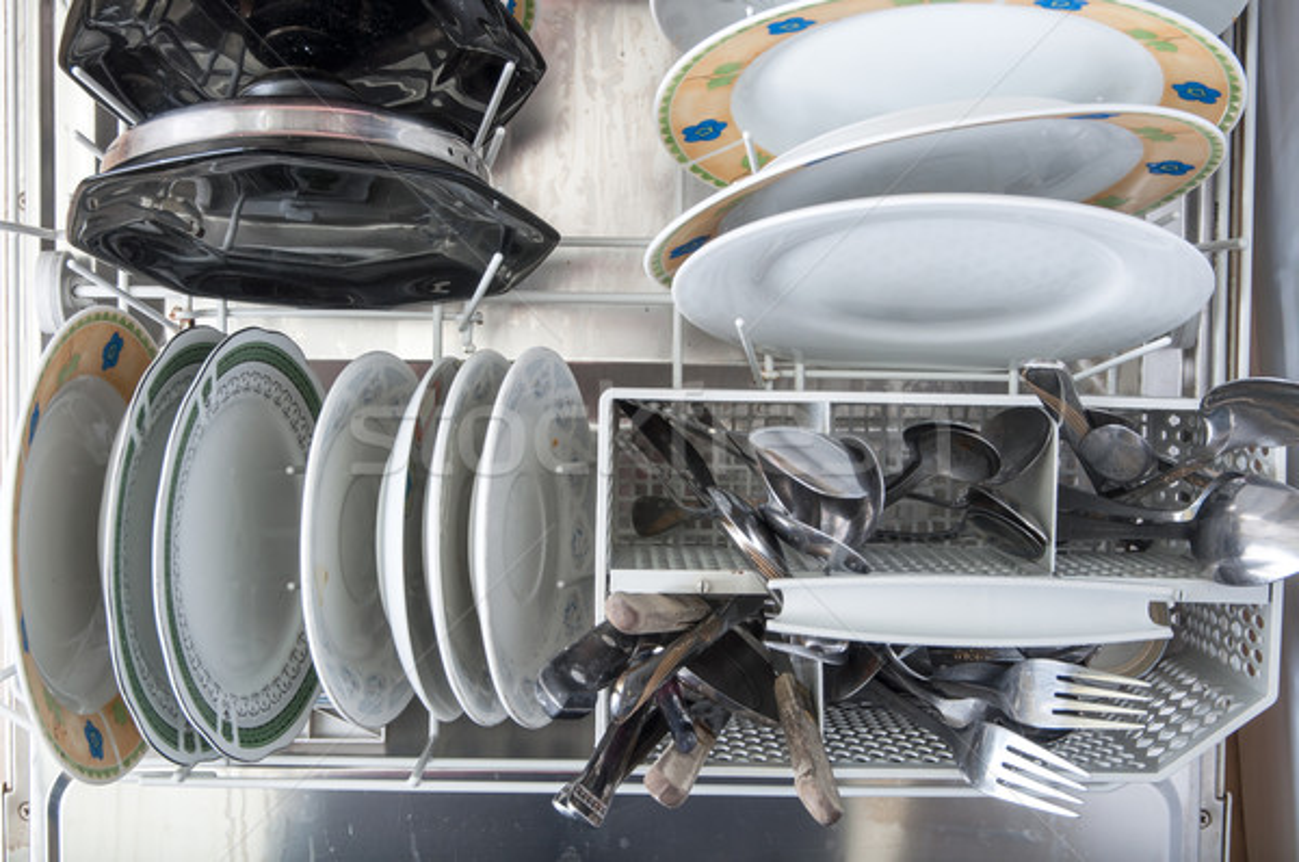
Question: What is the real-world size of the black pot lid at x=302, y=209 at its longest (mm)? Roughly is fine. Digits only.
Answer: 203

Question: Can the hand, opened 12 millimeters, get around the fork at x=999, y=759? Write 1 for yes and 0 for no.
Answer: 0

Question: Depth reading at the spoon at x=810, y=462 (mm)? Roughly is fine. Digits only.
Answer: 339

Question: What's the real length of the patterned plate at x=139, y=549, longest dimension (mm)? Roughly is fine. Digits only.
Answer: 173

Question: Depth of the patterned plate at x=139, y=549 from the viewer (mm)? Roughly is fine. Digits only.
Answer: 366

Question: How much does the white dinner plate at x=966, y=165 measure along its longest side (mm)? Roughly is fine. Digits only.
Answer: 227

